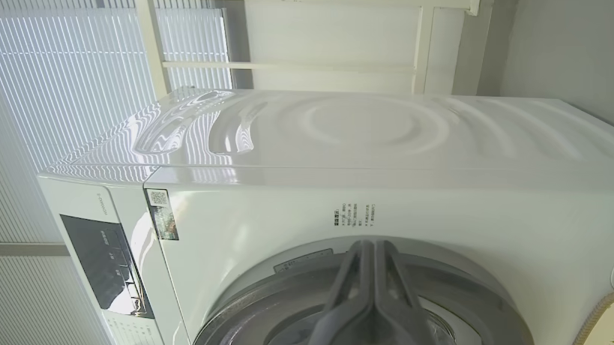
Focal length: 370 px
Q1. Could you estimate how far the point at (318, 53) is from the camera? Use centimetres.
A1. 118

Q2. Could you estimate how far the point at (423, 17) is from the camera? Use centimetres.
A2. 104

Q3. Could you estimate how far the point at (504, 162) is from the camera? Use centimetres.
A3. 44

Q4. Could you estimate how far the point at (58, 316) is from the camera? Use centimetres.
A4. 193

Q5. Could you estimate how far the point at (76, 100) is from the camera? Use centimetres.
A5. 146

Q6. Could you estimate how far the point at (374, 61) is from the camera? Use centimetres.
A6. 117

